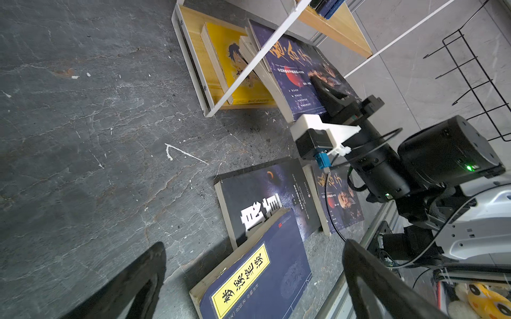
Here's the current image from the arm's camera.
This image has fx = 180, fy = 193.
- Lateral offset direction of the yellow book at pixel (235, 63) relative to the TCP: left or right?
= left
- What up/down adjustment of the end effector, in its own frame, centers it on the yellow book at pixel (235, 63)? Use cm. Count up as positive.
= 7.6
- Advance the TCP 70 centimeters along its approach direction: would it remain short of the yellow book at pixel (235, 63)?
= No.
